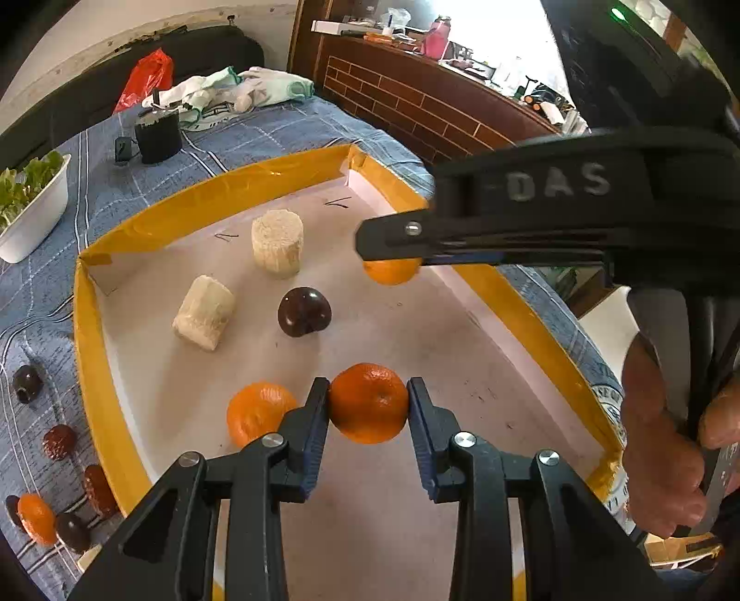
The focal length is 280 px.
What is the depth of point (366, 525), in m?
0.116
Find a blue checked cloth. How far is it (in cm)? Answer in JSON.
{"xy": [259, 134], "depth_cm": 26.8}
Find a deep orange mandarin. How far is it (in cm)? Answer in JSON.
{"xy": [369, 402], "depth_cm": 10.3}
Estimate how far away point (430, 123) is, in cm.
72.9
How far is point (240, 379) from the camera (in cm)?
14.1
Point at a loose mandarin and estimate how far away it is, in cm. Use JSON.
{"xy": [259, 412], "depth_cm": 11.0}
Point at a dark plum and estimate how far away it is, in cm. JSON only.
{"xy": [304, 311], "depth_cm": 14.8}
